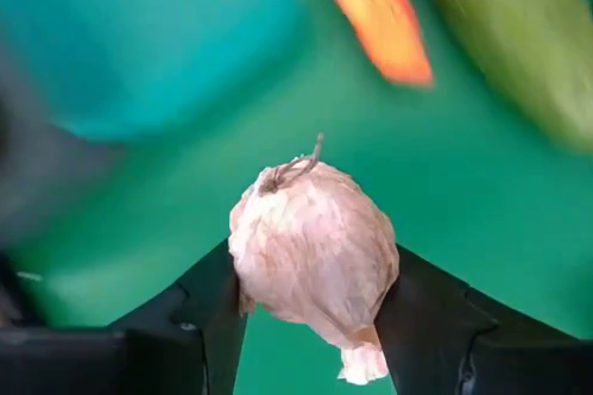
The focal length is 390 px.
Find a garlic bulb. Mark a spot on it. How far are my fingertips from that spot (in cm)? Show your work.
Where the fingertips would meet: pixel (297, 252), depth: about 11.0 cm
Garlic bulb: pixel (311, 238), depth: about 8.1 cm
Forward = object depth - fingertip depth = 8.1 - 11.0 = -2.9 cm
Right of the fingertips: about 0.1 cm
Down from the fingertips: about -0.8 cm
Total distance = sqrt(forward^2 + right^2 + down^2) = sqrt((-2.9)^2 + 0.1^2 + (-0.8)^2) = 3.0 cm
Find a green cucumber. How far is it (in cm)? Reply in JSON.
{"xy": [515, 12], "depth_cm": 17.9}
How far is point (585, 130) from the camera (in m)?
0.171
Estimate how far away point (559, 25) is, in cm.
17.5
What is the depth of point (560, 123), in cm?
17.8
